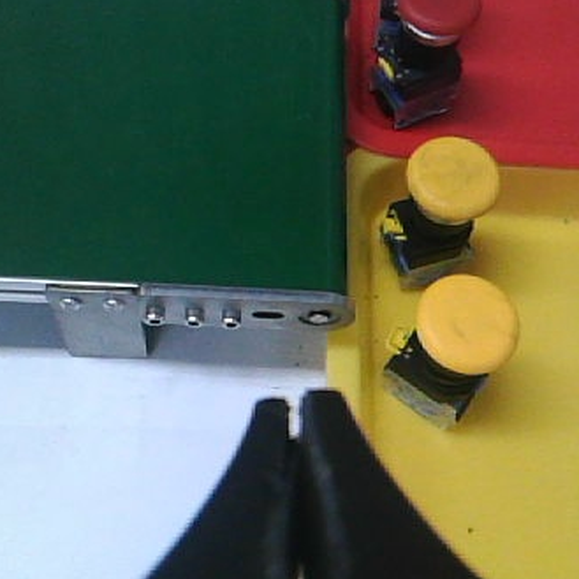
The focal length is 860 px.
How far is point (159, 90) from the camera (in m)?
0.358
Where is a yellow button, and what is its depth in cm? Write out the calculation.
Pixel: (465, 317)
Edges: (417, 324), (518, 324)
Apparent size = 518 - 417 = 101 px
Real size ≈ 3.6 cm
Depth = focal length * real size / apparent size = 860 * 3.6 / 101 = 30.7 cm
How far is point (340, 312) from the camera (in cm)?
32.4
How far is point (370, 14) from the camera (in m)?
0.471
